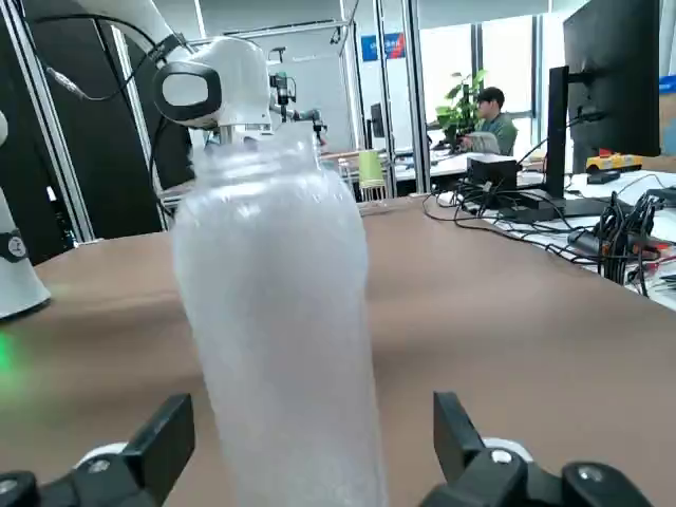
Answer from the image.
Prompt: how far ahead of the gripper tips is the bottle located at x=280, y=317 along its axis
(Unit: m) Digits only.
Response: 0.008

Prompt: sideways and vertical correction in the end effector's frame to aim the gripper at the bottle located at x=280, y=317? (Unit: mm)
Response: left by 15, up by 30

